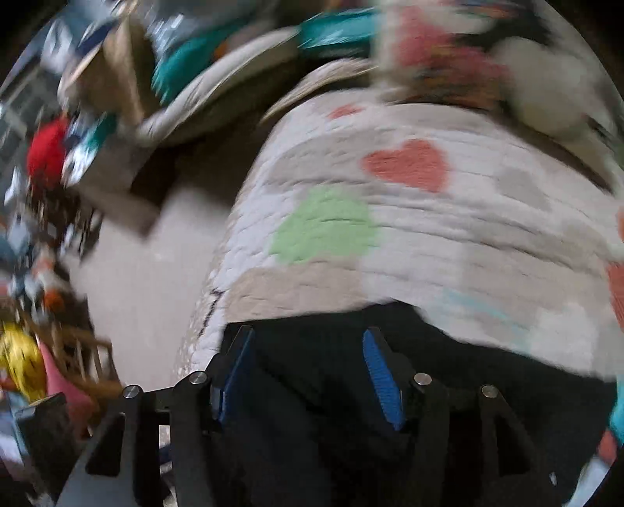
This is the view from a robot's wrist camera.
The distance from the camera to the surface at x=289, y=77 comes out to 317 mm.
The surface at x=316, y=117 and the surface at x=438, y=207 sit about 193 mm from each other.
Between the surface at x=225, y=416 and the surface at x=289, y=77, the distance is 455 mm.
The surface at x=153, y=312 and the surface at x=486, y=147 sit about 990 mm from each other.
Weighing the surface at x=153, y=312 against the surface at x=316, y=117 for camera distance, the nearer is the surface at x=316, y=117.
